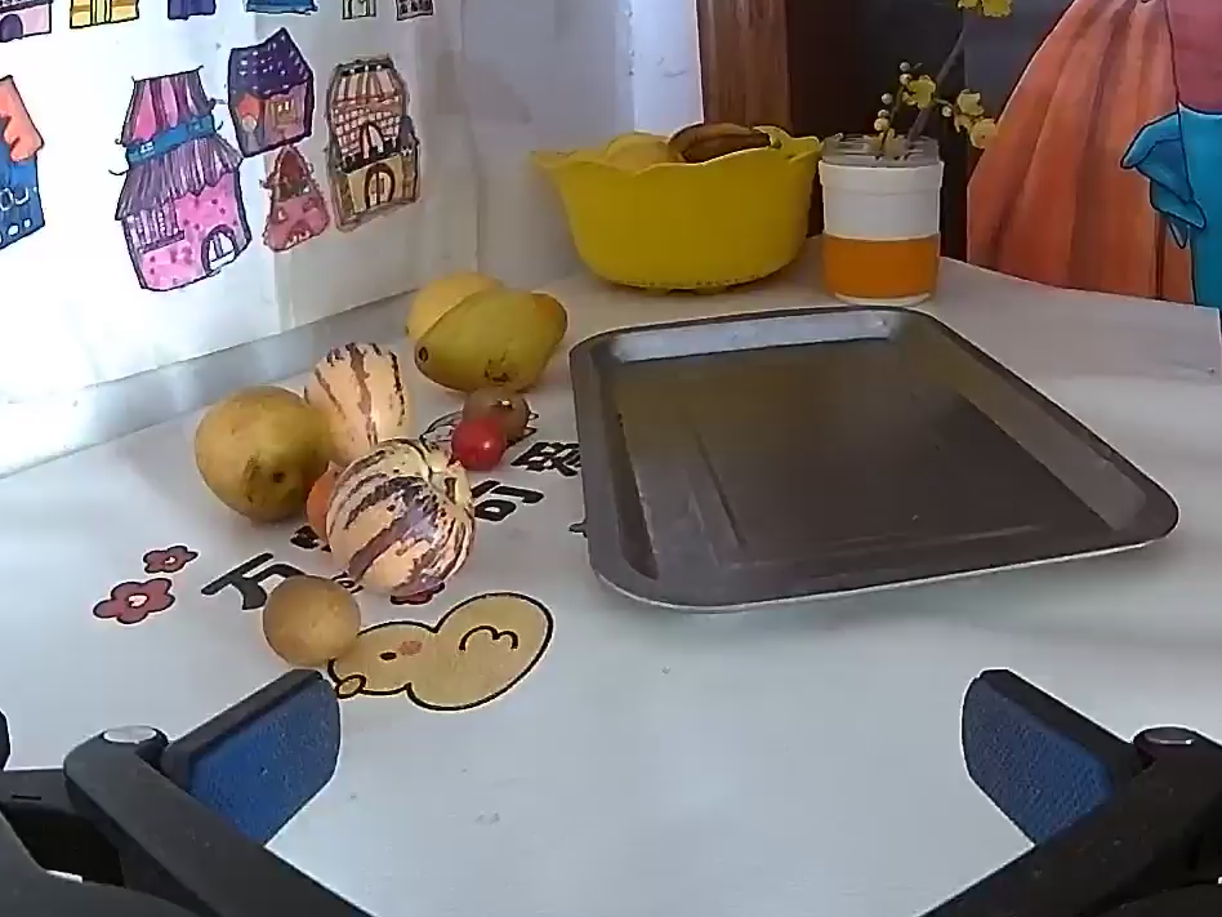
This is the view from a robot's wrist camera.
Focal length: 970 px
The striped melon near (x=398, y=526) sits toward which compass direction, west or east, if this photo was taken with the camera level and looking south? Answer: east
A puck slides from the striped melon horizontally toward the left border of the image. Will it go over the image's central vertical line? Answer: no
